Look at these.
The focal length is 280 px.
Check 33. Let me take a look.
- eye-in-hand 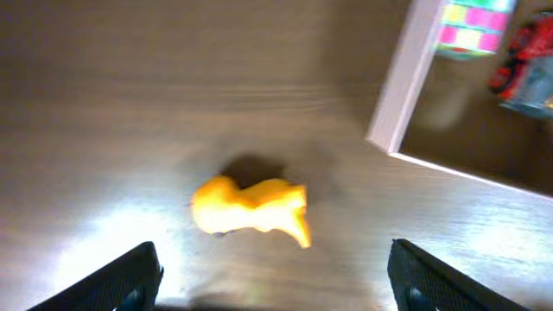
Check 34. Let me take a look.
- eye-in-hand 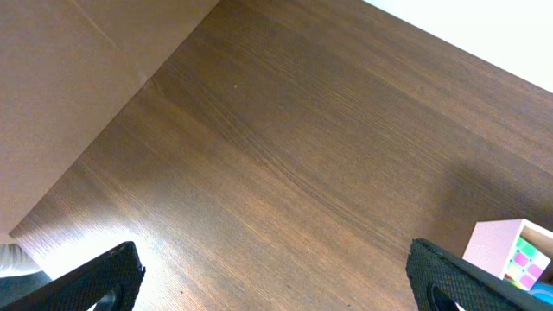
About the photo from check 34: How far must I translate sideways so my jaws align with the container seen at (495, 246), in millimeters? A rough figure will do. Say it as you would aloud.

Right three hundred three millimetres

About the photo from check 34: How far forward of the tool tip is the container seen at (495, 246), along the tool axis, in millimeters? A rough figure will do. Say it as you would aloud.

Two hundred twenty-two millimetres

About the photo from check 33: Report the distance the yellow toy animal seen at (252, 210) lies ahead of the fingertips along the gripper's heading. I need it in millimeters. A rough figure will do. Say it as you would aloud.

One hundred ninety-three millimetres

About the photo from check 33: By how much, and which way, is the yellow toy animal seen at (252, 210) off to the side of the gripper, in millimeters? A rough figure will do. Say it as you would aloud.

Left thirty millimetres

